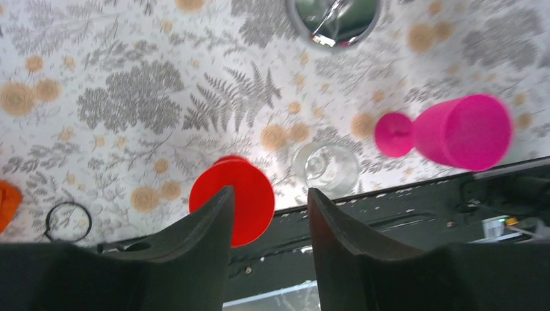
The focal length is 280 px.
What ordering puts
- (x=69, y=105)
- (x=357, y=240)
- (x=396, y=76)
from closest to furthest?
(x=357, y=240) → (x=69, y=105) → (x=396, y=76)

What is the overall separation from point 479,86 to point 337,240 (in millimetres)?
530

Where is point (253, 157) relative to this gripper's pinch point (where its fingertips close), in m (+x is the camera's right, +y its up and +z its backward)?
(-0.033, 0.020, -0.282)

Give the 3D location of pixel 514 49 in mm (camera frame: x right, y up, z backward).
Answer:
(409, 187, -473)

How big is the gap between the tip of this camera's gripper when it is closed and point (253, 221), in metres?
0.129

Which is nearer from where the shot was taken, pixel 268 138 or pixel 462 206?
pixel 268 138

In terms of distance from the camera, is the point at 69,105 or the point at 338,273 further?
the point at 69,105

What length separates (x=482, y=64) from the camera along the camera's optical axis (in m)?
0.469

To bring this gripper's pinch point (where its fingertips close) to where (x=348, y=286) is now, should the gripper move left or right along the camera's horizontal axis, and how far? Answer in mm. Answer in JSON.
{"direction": "right", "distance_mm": 21}

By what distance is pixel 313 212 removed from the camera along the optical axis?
130 mm

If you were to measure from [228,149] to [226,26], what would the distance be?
18.3 centimetres

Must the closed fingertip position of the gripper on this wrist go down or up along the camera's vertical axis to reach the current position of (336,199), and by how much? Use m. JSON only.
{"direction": "down", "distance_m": 0.049}

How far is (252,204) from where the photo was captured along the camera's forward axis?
26.8 cm

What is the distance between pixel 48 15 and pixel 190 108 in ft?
0.741

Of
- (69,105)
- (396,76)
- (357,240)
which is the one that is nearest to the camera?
(357,240)

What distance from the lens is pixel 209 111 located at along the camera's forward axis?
418 mm

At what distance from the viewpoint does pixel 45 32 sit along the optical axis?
0.382 metres

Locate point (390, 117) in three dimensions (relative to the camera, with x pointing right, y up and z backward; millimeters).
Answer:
(185, 66, -451)

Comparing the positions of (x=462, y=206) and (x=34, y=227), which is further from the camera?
(x=462, y=206)

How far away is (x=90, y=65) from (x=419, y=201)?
21.75 inches

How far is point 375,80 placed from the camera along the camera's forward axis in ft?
1.465

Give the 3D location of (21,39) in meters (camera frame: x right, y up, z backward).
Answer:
(-0.349, 0.163, -0.379)

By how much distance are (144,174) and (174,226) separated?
35.7cm

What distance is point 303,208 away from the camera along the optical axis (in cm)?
45.7

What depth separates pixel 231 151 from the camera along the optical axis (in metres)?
0.426

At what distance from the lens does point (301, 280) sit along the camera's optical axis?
1.486ft

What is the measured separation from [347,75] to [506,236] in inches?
16.17
